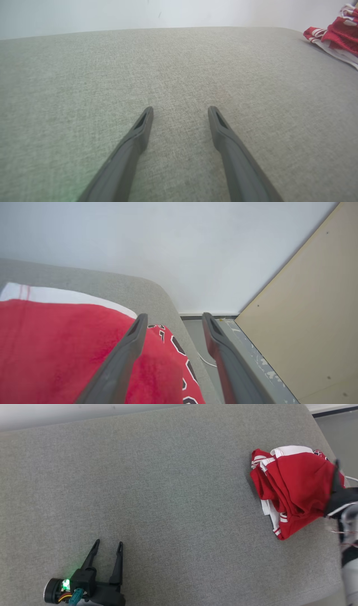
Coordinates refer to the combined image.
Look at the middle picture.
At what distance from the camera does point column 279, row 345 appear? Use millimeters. 768
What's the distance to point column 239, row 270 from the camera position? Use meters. 0.673
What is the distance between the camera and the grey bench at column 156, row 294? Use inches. 15.3
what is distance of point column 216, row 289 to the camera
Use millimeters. 703
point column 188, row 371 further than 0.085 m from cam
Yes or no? Yes
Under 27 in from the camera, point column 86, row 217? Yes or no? Yes
